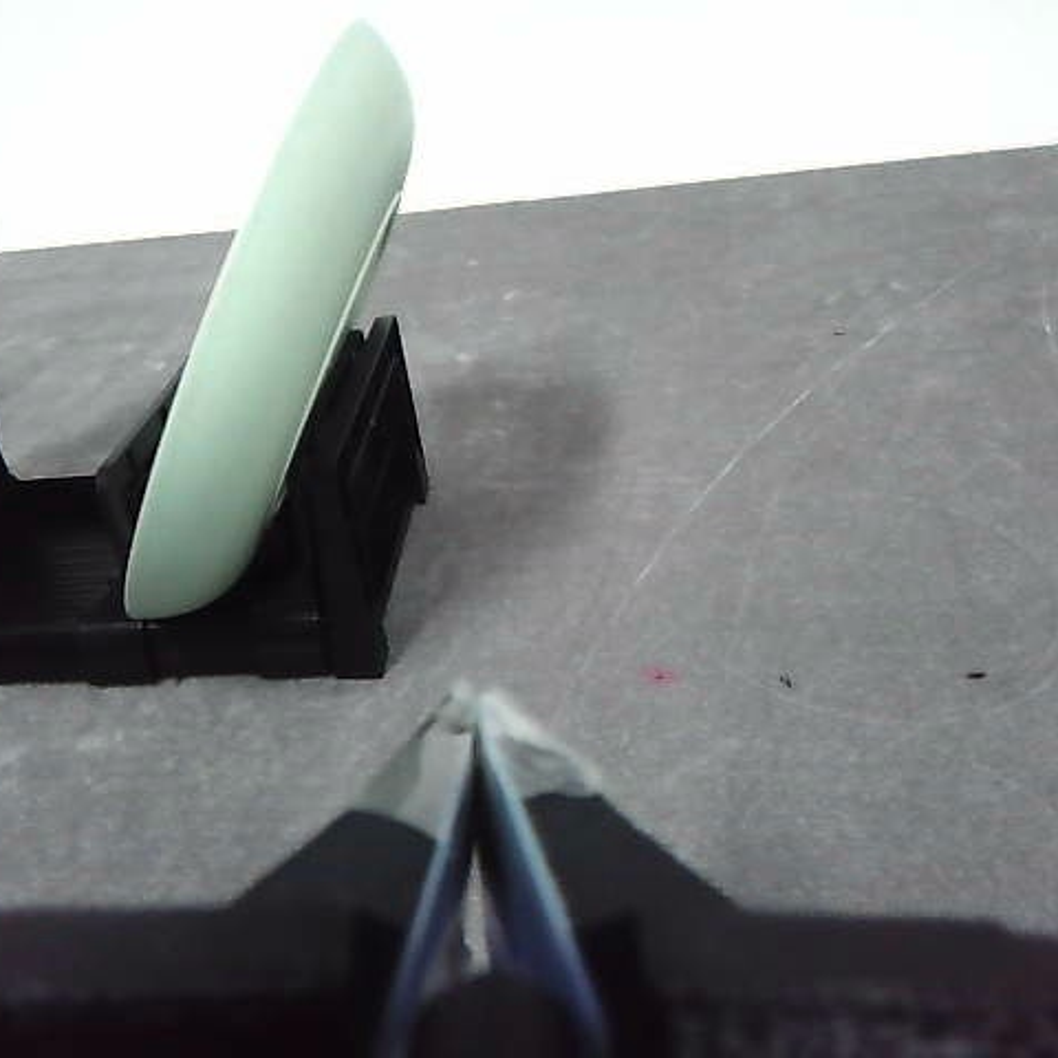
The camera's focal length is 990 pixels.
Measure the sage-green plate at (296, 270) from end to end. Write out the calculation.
Physical span ≈ 17.2 cm
Edges: (155, 616), (387, 49)
Apparent span = √((387 − 155)² + (616 − 49)²) = 613 px
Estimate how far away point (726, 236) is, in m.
0.61
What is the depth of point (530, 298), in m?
0.58
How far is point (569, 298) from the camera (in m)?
0.57
